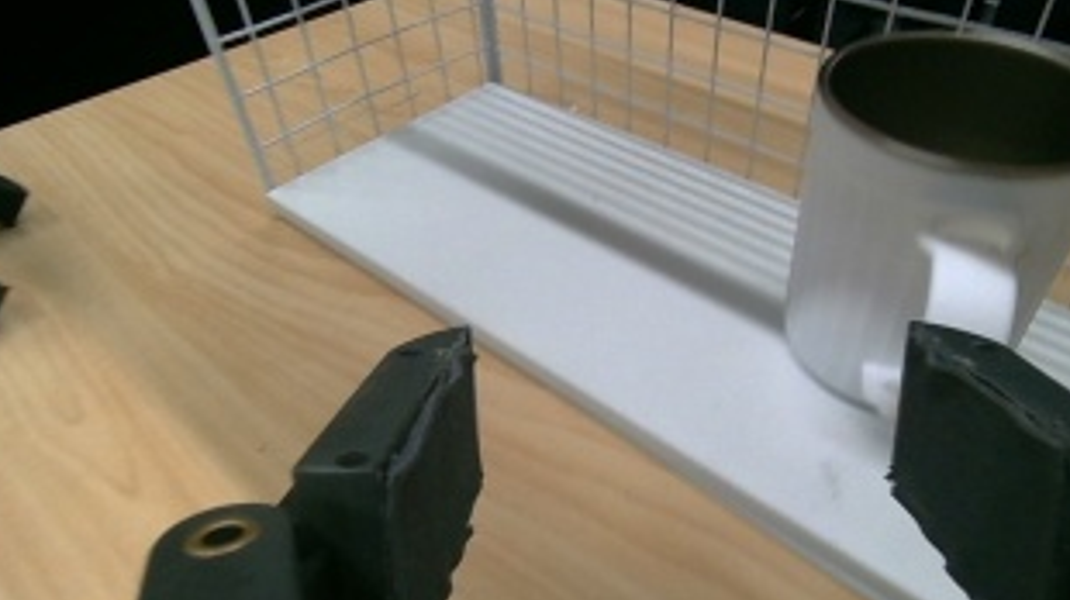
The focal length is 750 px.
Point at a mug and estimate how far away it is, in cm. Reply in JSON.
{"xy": [968, 129], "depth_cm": 25.4}
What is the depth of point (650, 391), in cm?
27.0
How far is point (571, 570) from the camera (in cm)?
23.6
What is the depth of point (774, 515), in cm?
23.6
